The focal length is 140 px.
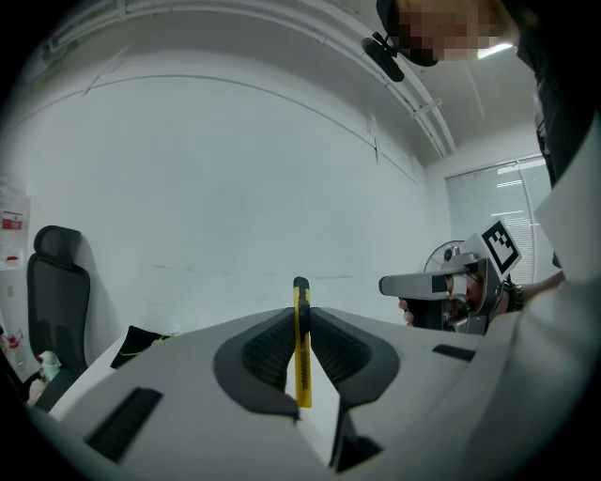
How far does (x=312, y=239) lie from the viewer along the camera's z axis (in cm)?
72.9

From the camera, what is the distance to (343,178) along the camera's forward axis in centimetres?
84.7

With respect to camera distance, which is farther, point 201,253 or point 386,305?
point 386,305

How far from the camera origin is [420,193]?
146.1 cm

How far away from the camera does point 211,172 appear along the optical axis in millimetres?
526

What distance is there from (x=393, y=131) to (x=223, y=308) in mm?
2427

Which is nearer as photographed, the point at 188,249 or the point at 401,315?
the point at 188,249

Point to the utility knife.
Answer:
(301,362)

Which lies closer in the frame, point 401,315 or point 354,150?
point 354,150

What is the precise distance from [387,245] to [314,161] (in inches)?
33.03

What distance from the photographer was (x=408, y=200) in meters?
1.255

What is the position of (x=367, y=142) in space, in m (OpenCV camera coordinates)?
(0.582, -0.844, 1.009)

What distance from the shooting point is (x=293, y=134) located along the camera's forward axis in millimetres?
703

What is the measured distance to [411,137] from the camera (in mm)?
1630

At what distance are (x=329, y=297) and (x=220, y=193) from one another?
2.492ft

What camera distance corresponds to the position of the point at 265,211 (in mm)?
628

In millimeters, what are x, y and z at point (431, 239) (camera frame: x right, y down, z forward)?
(1867, -16, 1586)

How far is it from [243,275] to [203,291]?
0.182 metres
